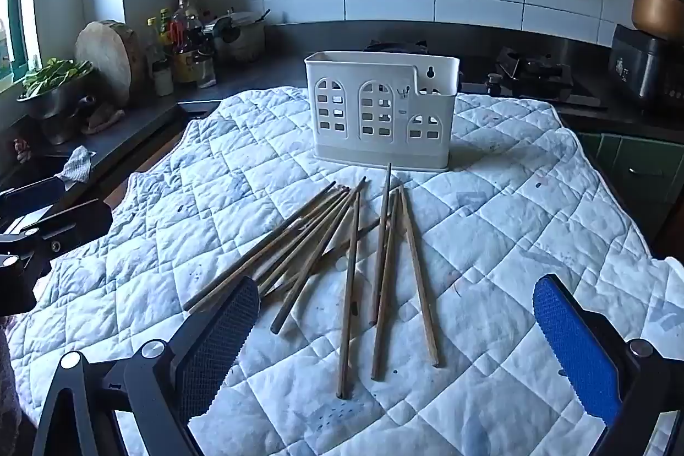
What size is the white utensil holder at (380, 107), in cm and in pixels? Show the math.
Physical size ~ 18.6 cm
Opposite edges: (311, 104), (452, 115)
Size in the image = sqrt((452 - 311)**2 + (115 - 104)**2) = 141 px
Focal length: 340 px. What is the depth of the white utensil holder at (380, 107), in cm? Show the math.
Depth = focal length * physical size / size in the image = 340 * 18.6 / 141 = 44.9 cm
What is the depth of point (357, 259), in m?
0.321
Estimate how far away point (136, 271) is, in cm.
28.3
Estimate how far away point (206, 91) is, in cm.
86.0
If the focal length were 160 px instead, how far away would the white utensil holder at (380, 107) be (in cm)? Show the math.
Depth = focal length * physical size / size in the image = 160 * 18.6 / 141 = 21.1 cm
